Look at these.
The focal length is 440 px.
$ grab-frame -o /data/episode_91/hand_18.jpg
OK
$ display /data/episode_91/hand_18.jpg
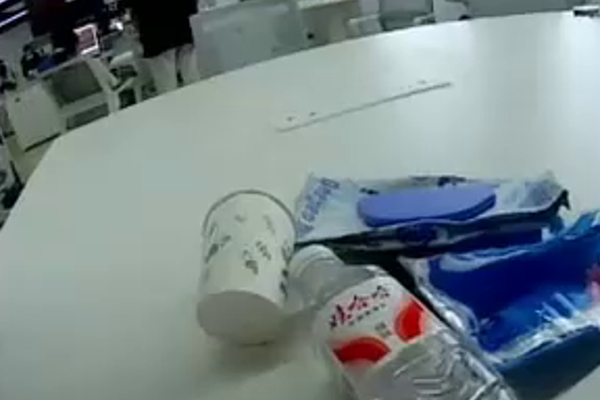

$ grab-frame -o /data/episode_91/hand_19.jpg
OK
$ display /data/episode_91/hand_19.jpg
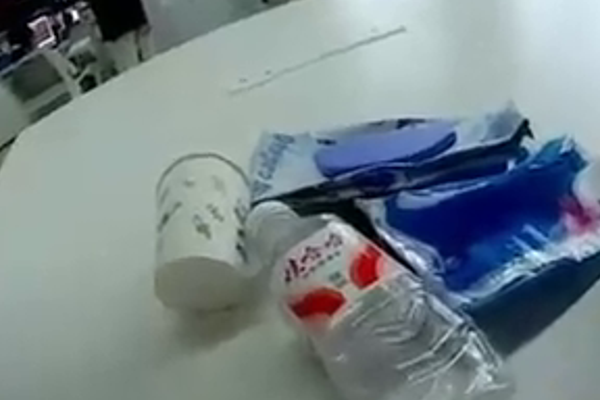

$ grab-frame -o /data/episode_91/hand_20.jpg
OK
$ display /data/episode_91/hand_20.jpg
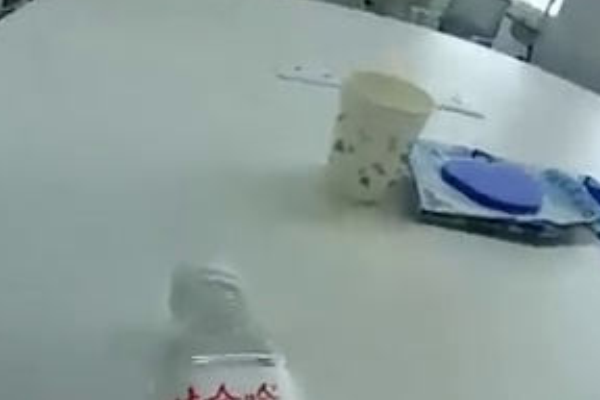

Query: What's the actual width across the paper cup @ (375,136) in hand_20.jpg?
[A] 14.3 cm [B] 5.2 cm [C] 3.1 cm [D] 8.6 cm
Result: B
